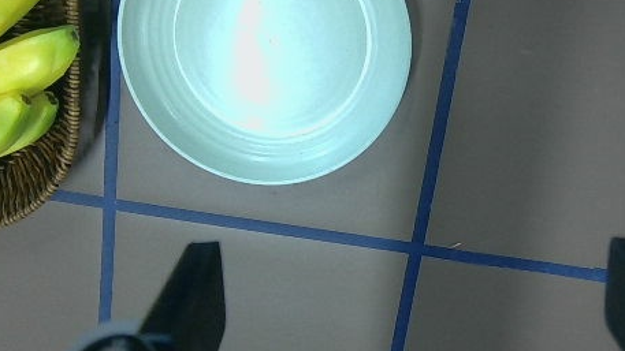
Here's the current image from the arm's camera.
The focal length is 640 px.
Which direction, left or right, aligns the end effector with the plate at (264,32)?
left
how far till the fingertips are even with the plate
29.4 cm
Give the up/down error between the gripper's forward axis and the plate, measured in the wrist camera view.
2.4 cm up
